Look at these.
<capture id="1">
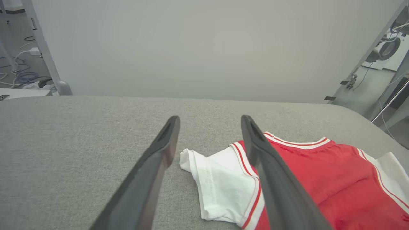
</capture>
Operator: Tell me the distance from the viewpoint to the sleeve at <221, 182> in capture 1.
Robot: About 20.1 cm from the camera.
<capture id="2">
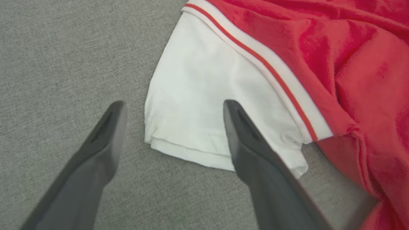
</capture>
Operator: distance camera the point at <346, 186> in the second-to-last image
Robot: The point at <346, 186> in the second-to-last image sits about 24.3 cm away.
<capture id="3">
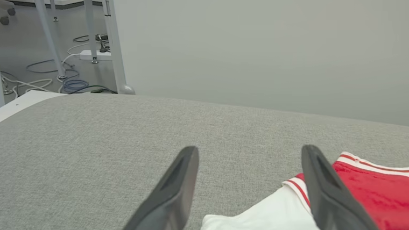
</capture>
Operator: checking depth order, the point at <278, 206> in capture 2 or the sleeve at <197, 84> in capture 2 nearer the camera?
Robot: The closer one is the point at <278, 206> in capture 2.
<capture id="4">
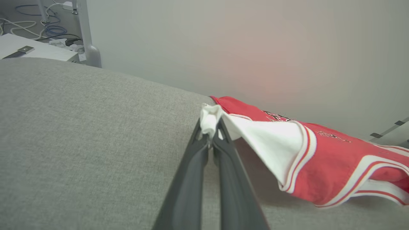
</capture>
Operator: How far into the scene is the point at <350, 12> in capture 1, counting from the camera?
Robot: The camera is 50.2 cm from the point at <350, 12> in capture 1.
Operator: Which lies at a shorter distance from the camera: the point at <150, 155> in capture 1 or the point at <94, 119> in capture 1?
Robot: The point at <150, 155> in capture 1.
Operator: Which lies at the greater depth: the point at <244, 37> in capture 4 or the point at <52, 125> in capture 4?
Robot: The point at <244, 37> in capture 4, I'd say.
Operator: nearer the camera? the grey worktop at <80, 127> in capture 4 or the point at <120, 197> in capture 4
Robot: That's the point at <120, 197> in capture 4.
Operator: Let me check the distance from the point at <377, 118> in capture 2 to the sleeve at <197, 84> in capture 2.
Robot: It's about 13.0 cm.
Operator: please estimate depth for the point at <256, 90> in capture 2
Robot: 19.3 cm.
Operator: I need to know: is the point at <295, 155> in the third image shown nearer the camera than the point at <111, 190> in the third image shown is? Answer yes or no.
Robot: no
